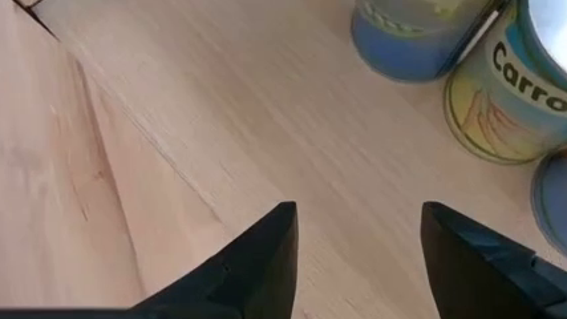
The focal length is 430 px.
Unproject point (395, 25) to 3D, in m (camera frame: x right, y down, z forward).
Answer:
(0.051, -0.061, 0.190)

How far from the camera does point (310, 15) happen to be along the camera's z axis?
246 mm

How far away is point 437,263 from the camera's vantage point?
92 mm

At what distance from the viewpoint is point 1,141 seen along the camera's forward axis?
0.400m

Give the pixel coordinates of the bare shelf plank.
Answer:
[209,101]

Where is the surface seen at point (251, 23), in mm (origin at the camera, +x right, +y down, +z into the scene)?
(-18, -78, 247)

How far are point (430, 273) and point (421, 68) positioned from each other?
14.6cm

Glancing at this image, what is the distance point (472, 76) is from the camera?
0.189m

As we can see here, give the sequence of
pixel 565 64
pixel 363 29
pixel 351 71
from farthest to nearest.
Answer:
1. pixel 351 71
2. pixel 363 29
3. pixel 565 64

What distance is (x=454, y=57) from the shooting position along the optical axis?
8.41 inches

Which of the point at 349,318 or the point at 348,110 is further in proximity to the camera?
the point at 348,110

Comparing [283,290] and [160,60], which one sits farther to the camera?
[160,60]

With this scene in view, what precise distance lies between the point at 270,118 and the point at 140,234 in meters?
0.198

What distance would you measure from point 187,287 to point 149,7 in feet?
0.735

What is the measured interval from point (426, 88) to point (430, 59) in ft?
0.092

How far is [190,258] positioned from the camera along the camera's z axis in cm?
36.8

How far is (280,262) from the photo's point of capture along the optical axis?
0.081 m

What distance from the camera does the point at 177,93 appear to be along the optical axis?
240 mm
